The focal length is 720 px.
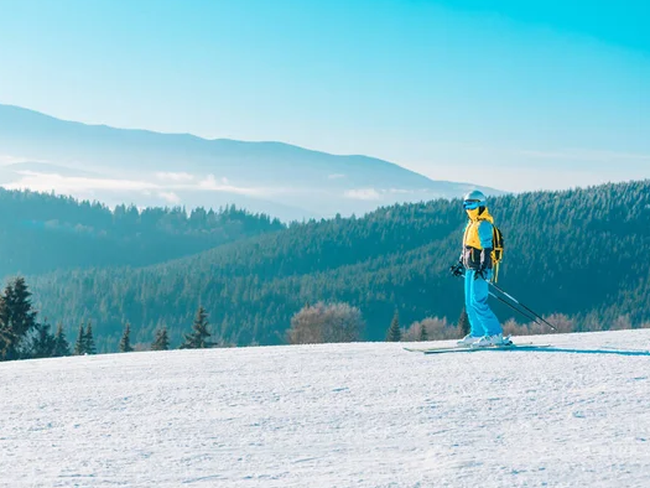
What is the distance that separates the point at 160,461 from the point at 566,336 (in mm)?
9906

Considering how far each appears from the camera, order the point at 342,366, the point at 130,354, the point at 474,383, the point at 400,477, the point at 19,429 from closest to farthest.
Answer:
1. the point at 400,477
2. the point at 19,429
3. the point at 474,383
4. the point at 342,366
5. the point at 130,354

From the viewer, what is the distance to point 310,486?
5.73 meters

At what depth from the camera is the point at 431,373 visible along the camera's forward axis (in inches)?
389

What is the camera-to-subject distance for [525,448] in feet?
21.3

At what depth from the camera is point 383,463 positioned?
20.4ft

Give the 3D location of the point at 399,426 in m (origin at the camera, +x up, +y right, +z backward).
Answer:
(-1.83, 0.75, -7.27)

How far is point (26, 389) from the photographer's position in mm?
9692

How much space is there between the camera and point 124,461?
6.34 metres

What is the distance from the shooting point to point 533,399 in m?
8.18

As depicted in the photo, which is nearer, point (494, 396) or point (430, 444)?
point (430, 444)

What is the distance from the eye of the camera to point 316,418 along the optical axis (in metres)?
7.63

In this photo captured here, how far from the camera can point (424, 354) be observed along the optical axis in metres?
11.7

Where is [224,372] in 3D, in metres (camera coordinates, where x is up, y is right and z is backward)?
(-1.88, -1.47, -10.59)

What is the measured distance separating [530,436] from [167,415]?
12.6 feet

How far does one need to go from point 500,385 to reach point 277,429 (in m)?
3.09

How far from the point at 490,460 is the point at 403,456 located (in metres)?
0.75

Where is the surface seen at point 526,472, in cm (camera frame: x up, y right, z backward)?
(-186, 164, -591)

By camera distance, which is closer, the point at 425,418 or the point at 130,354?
the point at 425,418

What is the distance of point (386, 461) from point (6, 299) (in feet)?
97.3

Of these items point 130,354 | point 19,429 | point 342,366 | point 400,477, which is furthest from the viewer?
point 130,354

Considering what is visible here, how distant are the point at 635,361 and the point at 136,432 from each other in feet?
23.5

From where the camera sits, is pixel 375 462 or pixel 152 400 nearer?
pixel 375 462
